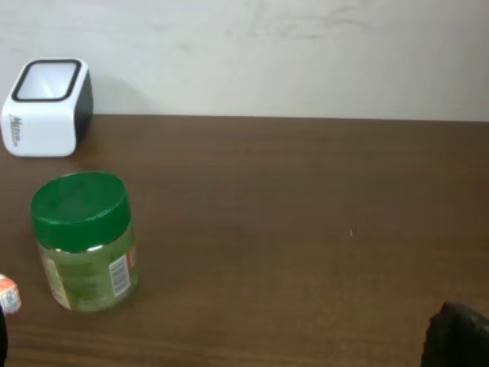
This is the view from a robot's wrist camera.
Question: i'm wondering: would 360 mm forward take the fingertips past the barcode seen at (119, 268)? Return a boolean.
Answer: true

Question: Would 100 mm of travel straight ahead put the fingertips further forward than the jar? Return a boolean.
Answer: false

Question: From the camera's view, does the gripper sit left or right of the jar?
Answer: right

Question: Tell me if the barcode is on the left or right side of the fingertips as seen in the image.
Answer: left

